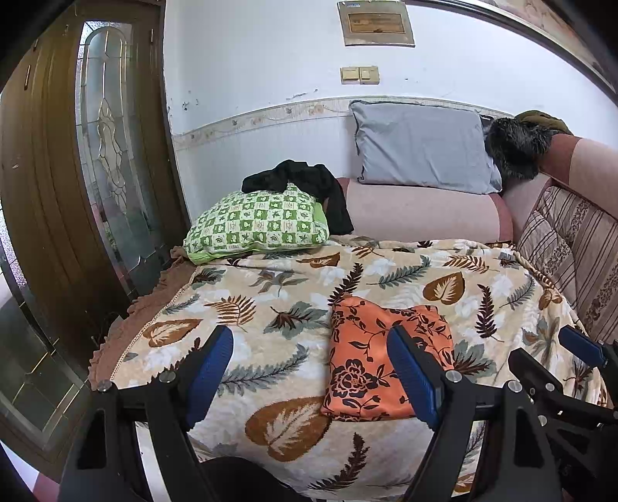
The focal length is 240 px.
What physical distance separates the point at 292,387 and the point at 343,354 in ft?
0.38

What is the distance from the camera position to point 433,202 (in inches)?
30.92

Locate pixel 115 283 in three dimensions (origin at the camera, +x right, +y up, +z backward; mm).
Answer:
(-884, -80, -821)

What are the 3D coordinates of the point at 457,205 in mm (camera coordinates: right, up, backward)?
(569, 232, -758)

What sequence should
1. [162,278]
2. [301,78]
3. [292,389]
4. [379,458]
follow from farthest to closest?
[301,78], [162,278], [292,389], [379,458]

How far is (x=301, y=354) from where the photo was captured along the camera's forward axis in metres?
0.46

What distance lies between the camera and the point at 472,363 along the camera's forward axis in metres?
0.37

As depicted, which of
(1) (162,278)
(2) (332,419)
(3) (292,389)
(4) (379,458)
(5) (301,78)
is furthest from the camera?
(5) (301,78)

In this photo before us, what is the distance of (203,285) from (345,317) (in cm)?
48.6

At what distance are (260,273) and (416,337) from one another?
1.671 ft

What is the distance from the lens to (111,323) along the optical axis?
76.0cm

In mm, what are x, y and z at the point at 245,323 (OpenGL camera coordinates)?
(-153, -138, -547)

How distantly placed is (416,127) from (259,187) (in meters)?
0.68

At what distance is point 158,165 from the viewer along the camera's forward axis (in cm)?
101.5

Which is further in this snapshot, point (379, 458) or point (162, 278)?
point (162, 278)

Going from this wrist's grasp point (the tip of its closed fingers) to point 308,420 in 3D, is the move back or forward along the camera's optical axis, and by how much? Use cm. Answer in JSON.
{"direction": "forward", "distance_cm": 19.9}

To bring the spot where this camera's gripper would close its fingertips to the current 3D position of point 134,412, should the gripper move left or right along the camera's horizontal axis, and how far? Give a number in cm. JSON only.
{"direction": "left", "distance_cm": 6.4}

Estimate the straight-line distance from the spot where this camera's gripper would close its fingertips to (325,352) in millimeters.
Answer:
355

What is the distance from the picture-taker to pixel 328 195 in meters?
0.89

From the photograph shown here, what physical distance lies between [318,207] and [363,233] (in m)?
0.20

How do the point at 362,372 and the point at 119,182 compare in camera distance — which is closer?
the point at 362,372

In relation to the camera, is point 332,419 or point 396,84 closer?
point 332,419

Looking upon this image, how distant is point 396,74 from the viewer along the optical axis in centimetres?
74.7

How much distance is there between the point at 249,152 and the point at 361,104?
0.61 m

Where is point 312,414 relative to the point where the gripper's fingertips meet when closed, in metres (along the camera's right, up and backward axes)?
(0.007, -0.212, -0.207)

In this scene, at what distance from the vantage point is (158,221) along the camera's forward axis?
1.09 m

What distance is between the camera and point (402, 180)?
85.0 centimetres
